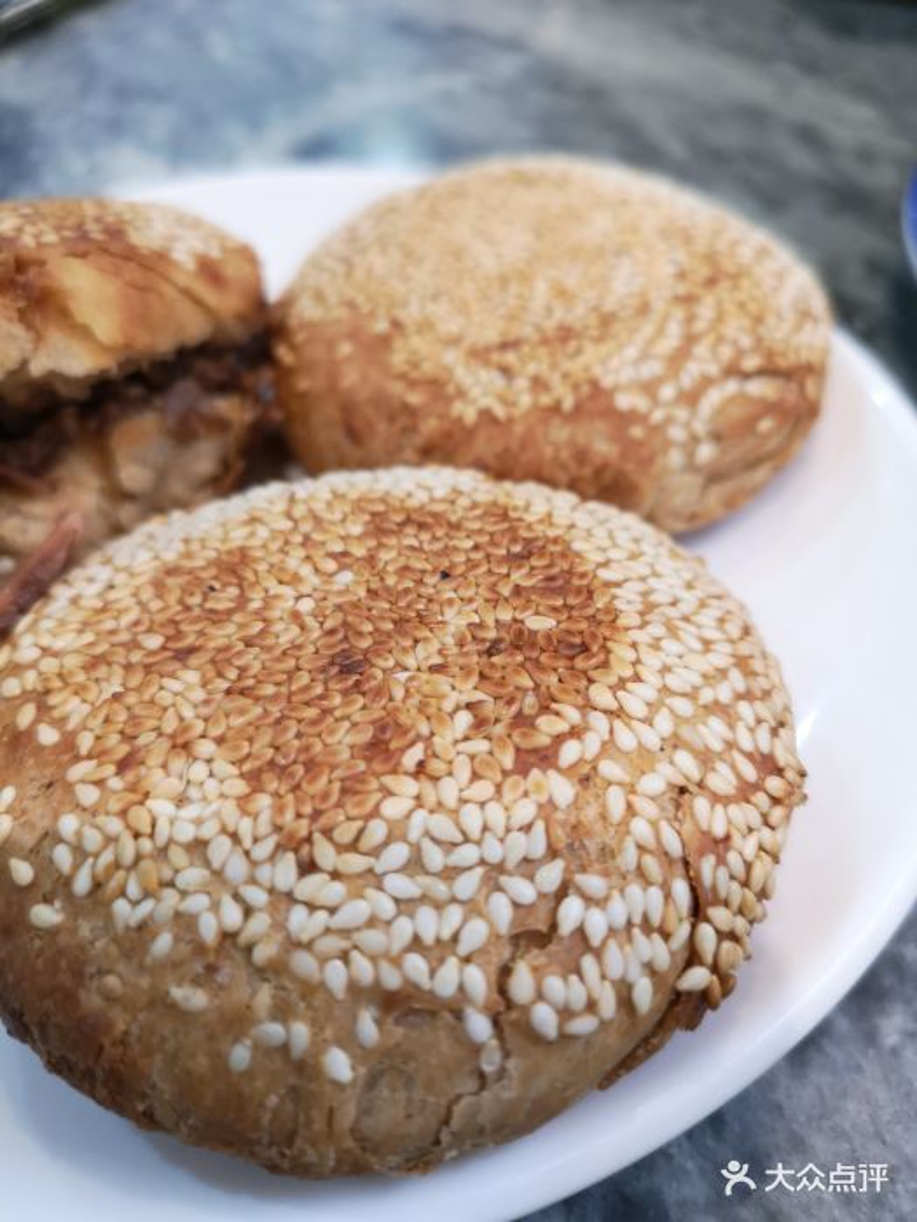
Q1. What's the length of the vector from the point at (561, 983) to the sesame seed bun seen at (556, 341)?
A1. 11.1cm

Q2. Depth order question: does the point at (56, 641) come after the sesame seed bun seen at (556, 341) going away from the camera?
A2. nope

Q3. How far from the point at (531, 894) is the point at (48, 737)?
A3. 6.2cm

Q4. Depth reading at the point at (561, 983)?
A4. 21.2cm

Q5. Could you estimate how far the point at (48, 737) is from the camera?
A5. 22.8cm

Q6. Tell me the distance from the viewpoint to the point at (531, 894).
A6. 21.4cm

